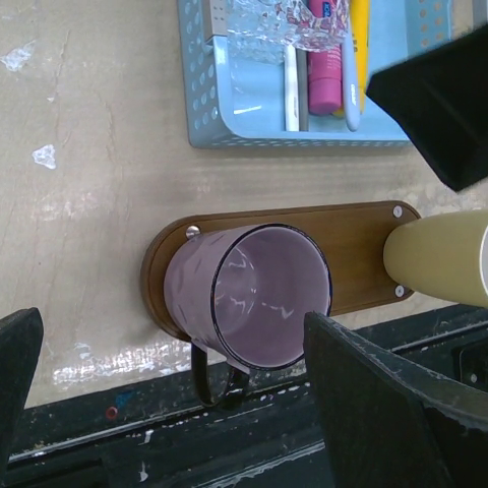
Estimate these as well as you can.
Find the depth of the light-blue basket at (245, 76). (in cm)
Answer: About 38.2 centimetres.
How far away along the pointing direction is the purple cup from the gripper fingertips in cm?
Answer: About 13.3 centimetres, forward only.
What's the sideways correction so the jaws line up with the light-blue basket in cm?
Answer: Close to 5.3 centimetres right.
Lateral shift needed to align the end effector with the purple cup in cm?
Answer: Roughly 5.1 centimetres right for the purple cup.
